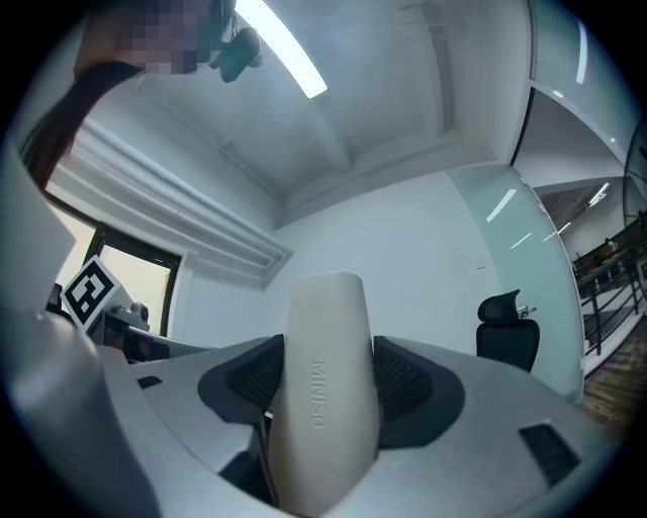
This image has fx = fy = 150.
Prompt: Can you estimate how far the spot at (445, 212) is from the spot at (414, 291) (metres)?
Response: Measured in 3D, the distance from the spot at (414, 291) to the spot at (445, 212) is 0.93 meters.

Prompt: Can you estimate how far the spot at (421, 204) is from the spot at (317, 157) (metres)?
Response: Measured in 3D, the distance from the spot at (317, 157) to the spot at (421, 204) is 1.98 meters.

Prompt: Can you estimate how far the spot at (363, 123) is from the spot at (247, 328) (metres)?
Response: Measured in 3D, the distance from the spot at (247, 328) to the spot at (363, 123) is 3.60 meters.

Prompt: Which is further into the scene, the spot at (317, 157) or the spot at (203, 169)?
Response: Of the spot at (317, 157) and the spot at (203, 169), the more distant from the viewpoint is the spot at (317, 157).

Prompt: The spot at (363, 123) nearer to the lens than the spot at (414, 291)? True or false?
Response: false

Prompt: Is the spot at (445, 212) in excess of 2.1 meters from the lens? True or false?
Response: false

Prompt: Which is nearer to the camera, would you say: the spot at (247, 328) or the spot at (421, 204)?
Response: Weighing the spot at (247, 328) against the spot at (421, 204) for camera distance, the nearer is the spot at (421, 204).

